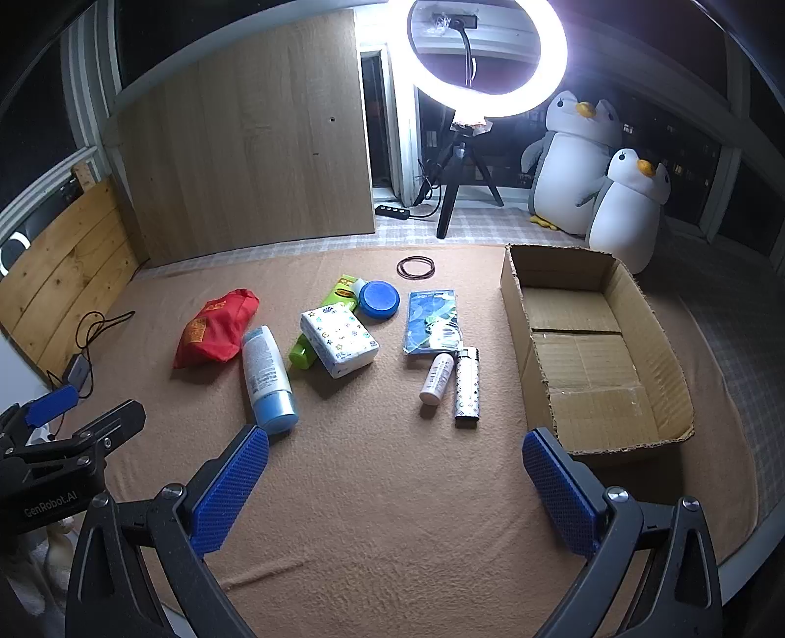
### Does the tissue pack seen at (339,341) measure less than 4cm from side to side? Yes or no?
No

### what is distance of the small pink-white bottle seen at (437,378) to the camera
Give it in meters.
Approximately 0.278m

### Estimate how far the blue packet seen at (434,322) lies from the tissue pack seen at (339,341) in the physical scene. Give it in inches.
Approximately 4.2in

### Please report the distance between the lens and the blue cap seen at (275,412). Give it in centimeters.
Approximately 25.9cm

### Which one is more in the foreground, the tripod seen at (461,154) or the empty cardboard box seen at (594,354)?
The empty cardboard box

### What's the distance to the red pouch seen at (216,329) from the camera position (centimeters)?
Approximately 32.1cm

